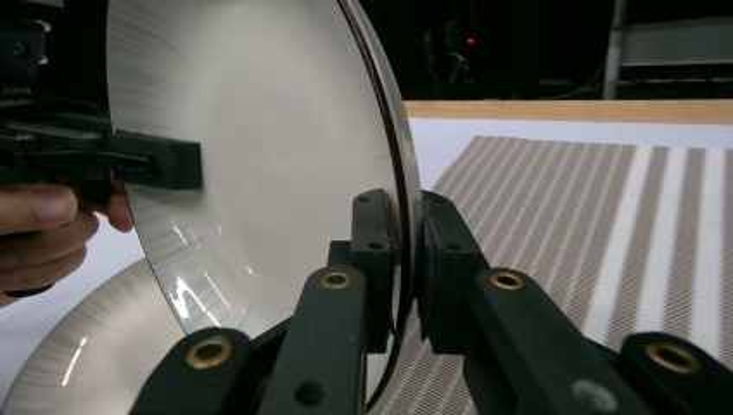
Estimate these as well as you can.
(1) what is distance of the spot at (647, 85) to the camera
Reply in plain English.
Solution: Close to 141.8 cm.
(2) How far does the camera sit from the spot at (102, 341)? Reply in plain English.
Solution: Looks like 28.6 cm.
(3) I'd like to know the distance between the spot at (427, 270) and the spot at (282, 68). Reply in plain English.
Solution: It comes to 8.9 cm.
